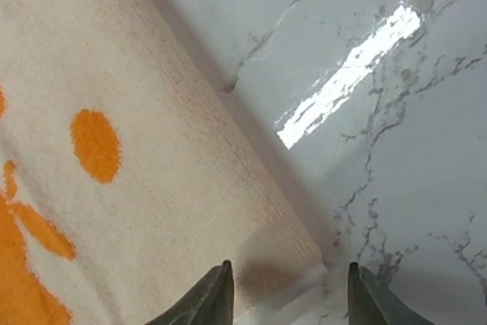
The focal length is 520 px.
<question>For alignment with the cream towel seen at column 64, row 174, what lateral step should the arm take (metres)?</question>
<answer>Left by 0.087 metres</answer>
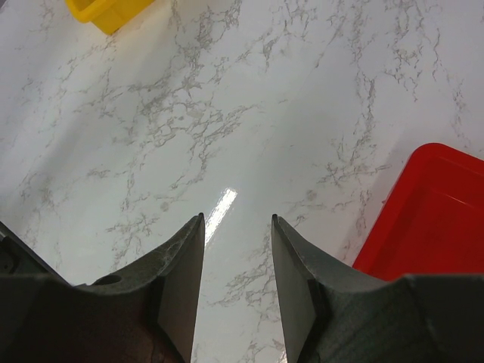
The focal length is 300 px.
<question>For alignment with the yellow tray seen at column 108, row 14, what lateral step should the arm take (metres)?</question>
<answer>Left by 0.193 metres</answer>
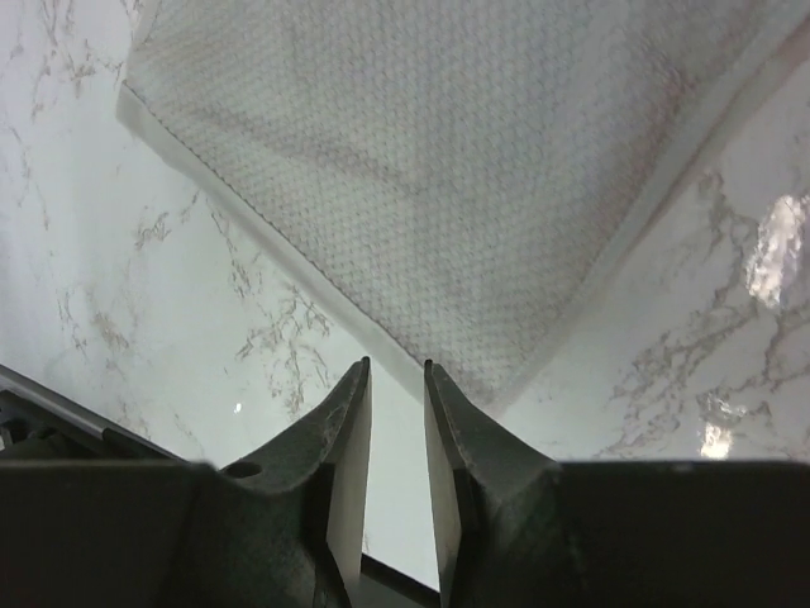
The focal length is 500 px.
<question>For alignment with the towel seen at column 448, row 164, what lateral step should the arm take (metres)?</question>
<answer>Right by 0.019 metres</answer>
